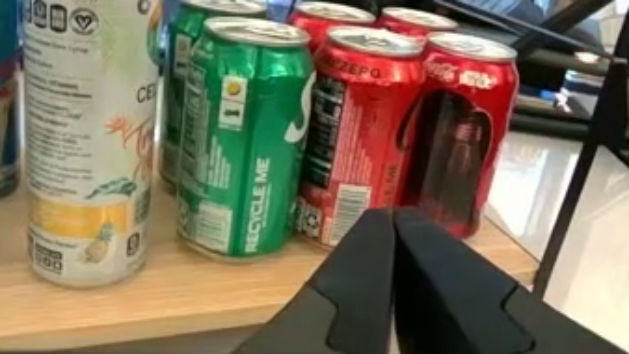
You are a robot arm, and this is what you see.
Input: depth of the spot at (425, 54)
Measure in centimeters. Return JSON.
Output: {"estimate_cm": 34.0}
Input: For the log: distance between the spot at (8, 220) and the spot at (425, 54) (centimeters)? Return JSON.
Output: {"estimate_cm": 24.9}
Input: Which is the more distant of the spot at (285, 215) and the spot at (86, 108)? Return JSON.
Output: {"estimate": "spot at (285, 215)"}
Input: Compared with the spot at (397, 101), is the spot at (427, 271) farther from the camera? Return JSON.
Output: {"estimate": false}
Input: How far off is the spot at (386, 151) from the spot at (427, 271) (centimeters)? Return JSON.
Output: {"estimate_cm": 24.5}
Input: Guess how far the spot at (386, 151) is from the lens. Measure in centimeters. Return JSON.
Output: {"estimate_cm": 32.1}
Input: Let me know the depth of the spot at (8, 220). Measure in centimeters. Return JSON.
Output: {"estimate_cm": 33.1}
